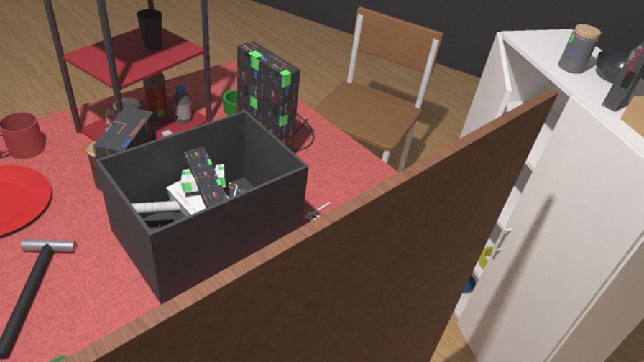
Operator: The bottle at (182,105): more than 200 centimetres from the lens or not? Return a boolean.
Robot: False
Operator: What's the distance to the cup at (151,28) from the camera position (centimeters)?
Robot: 137 centimetres
Operator: Guess how far the box at (205,177) is from the lens. Give it in centimeters.
Robot: 116 centimetres
Operator: What's the depth to the point at (1,159) (centimeters)?
Robot: 138 centimetres
Operator: In three-dimensional space, how far apart are the bottle at (182,105) and the box at (205,177) (centimeters)?
Robot: 46 centimetres
